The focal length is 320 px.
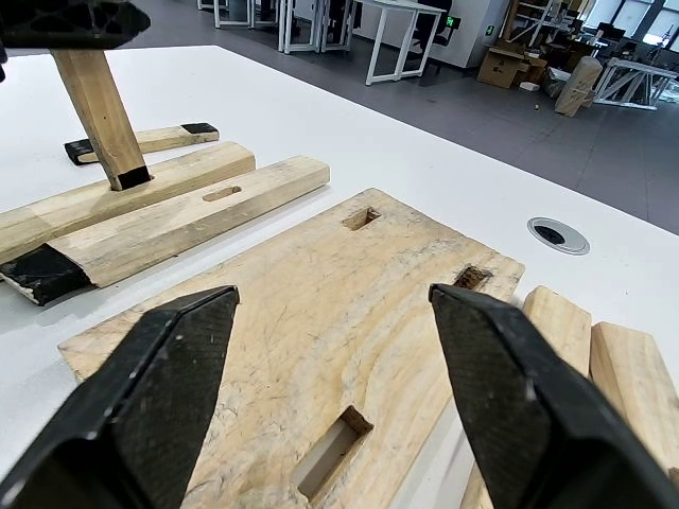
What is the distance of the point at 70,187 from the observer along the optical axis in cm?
25.9

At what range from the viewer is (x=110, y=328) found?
14.6cm

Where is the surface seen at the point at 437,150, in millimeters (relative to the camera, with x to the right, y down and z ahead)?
(136, -168, 435)

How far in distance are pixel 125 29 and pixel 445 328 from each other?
0.21 metres

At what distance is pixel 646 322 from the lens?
247mm

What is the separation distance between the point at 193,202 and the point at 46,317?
4.29 inches

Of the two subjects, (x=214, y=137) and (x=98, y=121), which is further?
(x=214, y=137)

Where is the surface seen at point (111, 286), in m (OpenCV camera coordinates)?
(-0.135, 0.008, 0.194)

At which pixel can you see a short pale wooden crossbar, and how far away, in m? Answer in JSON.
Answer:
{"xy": [100, 105], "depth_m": 0.196}

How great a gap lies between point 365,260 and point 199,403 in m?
0.15

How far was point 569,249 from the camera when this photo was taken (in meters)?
0.30

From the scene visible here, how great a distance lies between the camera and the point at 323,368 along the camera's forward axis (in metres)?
0.15

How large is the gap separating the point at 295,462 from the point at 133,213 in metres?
0.19

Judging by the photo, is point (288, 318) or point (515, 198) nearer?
point (288, 318)

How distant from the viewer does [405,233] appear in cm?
23.6

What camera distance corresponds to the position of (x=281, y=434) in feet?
0.41

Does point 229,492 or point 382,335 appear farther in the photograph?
point 382,335

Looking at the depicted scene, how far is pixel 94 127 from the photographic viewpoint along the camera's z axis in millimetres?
201
